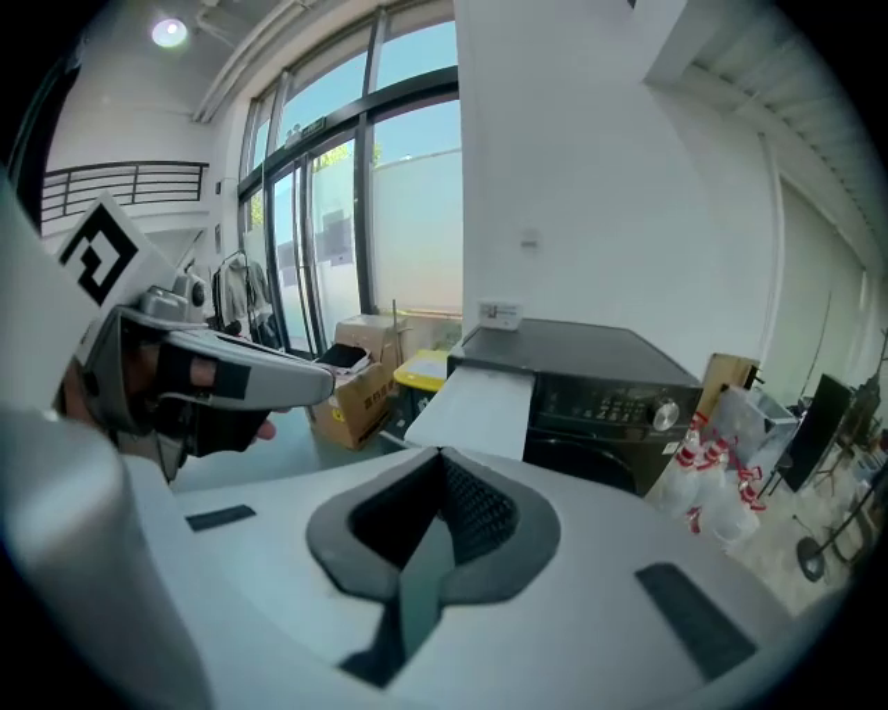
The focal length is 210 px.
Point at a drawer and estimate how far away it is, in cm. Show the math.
Pixel: (480, 404)
Opposite edges: (430, 402), (528, 418)
Size in the image = sqrt((528 - 430)**2 + (418 - 402)**2) = 99 px
Actual size ~ 17.2 cm
Distance from the camera = focal length * actual size / size in the image = 210 * 17.2 / 99 = 36.5 cm
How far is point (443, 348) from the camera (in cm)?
168.8
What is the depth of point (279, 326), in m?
2.395
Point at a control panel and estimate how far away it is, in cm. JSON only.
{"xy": [612, 404], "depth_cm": 34.1}
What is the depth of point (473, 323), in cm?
125.2
